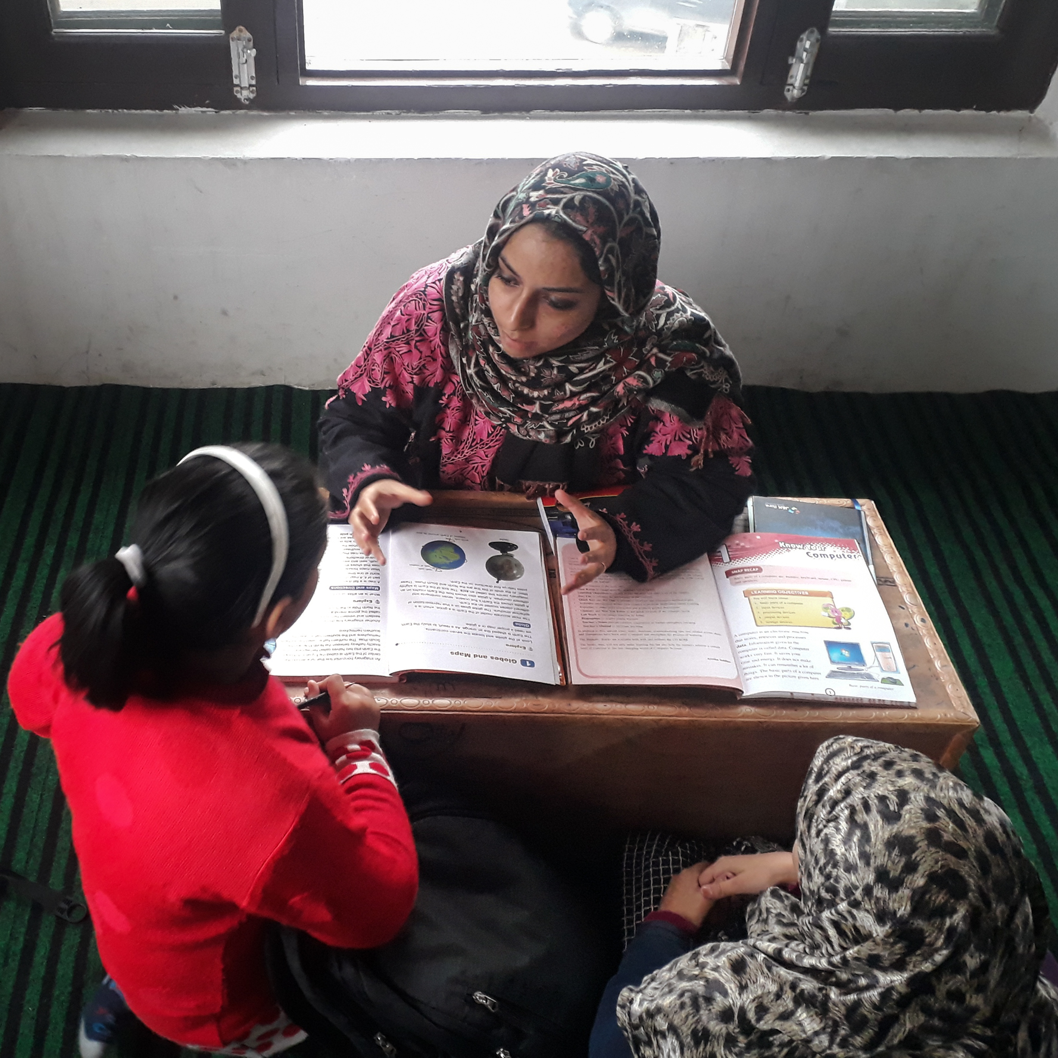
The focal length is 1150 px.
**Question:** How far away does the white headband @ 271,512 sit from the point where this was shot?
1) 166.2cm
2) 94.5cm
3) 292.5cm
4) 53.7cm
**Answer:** 2

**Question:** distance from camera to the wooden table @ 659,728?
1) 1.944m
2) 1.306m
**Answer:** 2

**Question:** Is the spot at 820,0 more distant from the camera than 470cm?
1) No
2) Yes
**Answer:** 1

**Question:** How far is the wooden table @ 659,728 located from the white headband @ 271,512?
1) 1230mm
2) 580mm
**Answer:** 2

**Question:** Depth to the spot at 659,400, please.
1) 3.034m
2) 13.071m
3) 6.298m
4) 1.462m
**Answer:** 4

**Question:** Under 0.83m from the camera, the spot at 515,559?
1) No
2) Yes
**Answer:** 1

